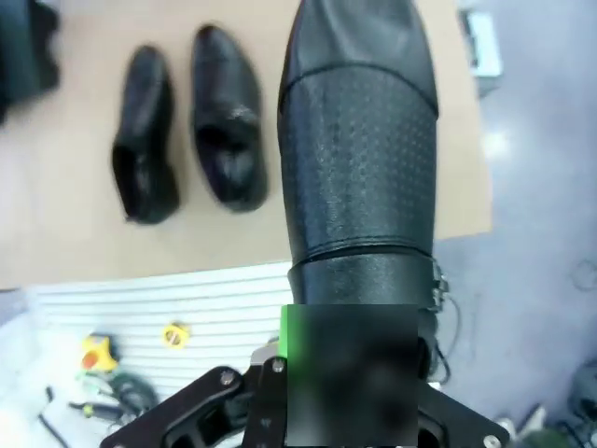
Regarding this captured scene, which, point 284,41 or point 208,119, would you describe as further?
point 284,41

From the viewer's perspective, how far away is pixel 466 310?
139.8 cm

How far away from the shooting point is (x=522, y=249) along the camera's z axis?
130.8 cm

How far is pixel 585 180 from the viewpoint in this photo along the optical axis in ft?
3.92

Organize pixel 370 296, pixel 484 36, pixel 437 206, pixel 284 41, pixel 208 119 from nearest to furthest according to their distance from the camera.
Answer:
pixel 370 296 < pixel 208 119 < pixel 284 41 < pixel 437 206 < pixel 484 36

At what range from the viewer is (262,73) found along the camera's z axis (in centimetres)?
44.0

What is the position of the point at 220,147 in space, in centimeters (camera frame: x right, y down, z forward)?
(-9.3, -9.9, 38.5)

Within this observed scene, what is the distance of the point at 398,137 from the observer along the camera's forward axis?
0.397ft

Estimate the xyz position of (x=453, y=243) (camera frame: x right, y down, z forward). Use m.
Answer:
(0.662, 0.055, 1.341)

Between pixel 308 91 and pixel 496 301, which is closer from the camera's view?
pixel 308 91

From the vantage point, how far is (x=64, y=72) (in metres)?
0.46

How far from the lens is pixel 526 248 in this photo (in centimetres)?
130.5

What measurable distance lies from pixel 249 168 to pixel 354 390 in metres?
0.34

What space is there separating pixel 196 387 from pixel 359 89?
0.392 ft

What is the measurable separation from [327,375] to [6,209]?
0.79 metres

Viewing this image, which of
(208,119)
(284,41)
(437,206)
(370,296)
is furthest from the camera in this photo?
(437,206)

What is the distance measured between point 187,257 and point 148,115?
22.7 centimetres

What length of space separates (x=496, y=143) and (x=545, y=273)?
68.6cm

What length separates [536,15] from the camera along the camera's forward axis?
1.05 metres

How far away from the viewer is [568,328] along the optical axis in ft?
4.49

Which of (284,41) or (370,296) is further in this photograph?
(284,41)

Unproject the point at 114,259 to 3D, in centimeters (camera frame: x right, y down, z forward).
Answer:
(-32.3, 5.0, 53.0)

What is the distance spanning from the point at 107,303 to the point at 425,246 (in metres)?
0.80
